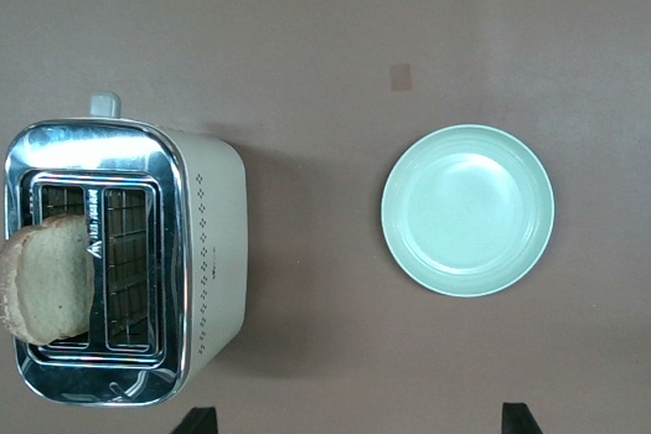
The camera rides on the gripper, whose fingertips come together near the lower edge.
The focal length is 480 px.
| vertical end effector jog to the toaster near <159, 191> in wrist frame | 77 mm up |
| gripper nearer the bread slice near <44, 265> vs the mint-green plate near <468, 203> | the bread slice |
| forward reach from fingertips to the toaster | 238 mm |
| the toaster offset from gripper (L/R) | 183 mm to the left |
